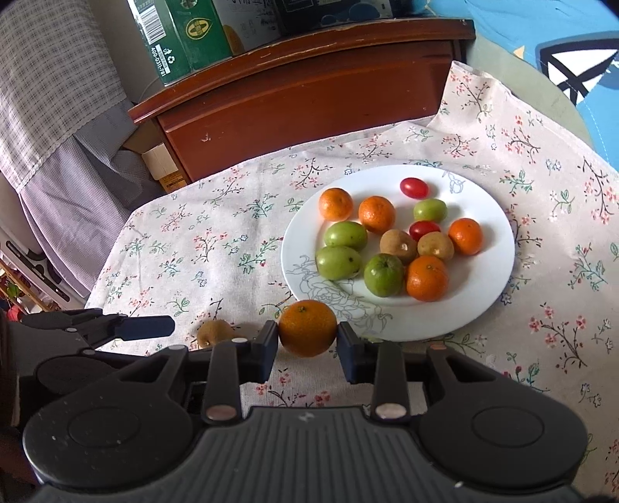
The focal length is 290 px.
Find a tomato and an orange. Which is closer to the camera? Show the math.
Tomato: at (413, 187), depth ≈ 26.0 cm
Orange: at (308, 324), depth ≈ 13.5 cm
Compare the depths: 13.5 < 26.0
Closer to the camera: orange
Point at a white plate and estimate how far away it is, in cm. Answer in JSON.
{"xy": [478, 278], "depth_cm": 18.6}
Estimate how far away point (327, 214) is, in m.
0.27
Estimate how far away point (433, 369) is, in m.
0.07
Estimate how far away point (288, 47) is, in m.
0.27
